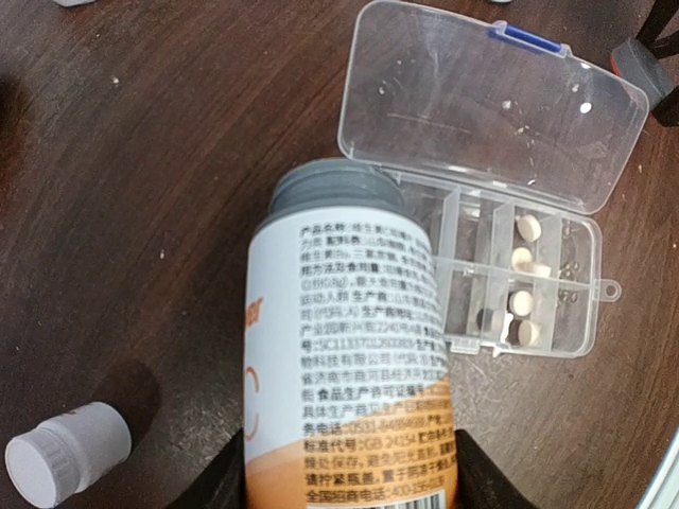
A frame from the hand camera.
Please report the distance between the lens and point x=224, y=428. [cm] Answer in a sentence.
From where the picture was taken, point x=224, y=428 is about 14.0 centimetres away.

Please report the distance between the lens and point x=280, y=410. [cm] Answer in a sentence.
From where the picture was taken, point x=280, y=410 is about 6.6 centimetres away.

Please report the distance between the lens and point x=372, y=393. [cm] Answer in a sentence.
From where the picture was taken, point x=372, y=393 is about 6.5 centimetres away.

Please report the distance between the lens and point x=608, y=463. [cm] Answer in a sentence.
From where the picture was taken, point x=608, y=463 is about 14.5 centimetres away.

Please report the distance between the lens and point x=523, y=431. [cm] Answer in a sentence.
From where the picture was taken, point x=523, y=431 is about 14.6 centimetres away.

